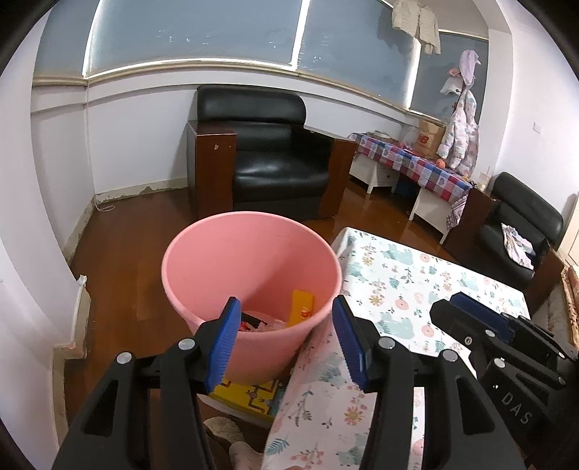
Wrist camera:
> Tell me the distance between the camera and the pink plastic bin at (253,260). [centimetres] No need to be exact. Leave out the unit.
39
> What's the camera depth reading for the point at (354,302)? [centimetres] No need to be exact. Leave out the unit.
28
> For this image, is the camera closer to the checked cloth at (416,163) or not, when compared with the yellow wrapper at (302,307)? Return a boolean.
False
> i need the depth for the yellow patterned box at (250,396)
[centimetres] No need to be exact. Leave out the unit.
33
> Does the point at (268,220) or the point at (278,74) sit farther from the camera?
point at (278,74)
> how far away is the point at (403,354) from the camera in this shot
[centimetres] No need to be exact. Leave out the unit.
7
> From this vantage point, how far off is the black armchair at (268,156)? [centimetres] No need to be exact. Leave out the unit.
130
